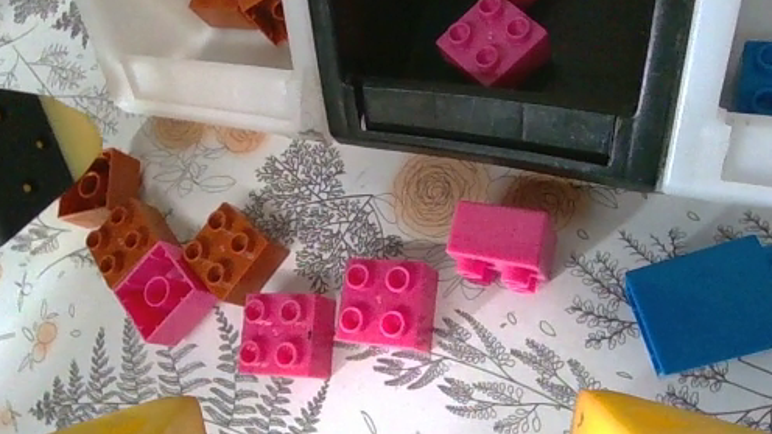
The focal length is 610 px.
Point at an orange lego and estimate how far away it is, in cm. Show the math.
Pixel: (234, 248)
Edge pixels: (201, 231), (264, 284)
Span in pixels = √((264 - 201)² + (284 - 231)²) = 82 px
Real span ≈ 3.6 cm
Depth = focal length × real span / span in pixels = 610 × 3.6 / 82 = 26.8 cm
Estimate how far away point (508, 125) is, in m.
0.207
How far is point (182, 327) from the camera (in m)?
0.261
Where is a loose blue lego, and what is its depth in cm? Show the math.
Pixel: (719, 301)
Edge pixels: (701, 250), (734, 358)
Span in pixels = √((734 - 701)² + (358 - 250)²) = 113 px
Real span ≈ 3.1 cm
Depth = focal length × real span / span in pixels = 610 × 3.1 / 113 = 16.7 cm
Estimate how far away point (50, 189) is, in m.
0.226
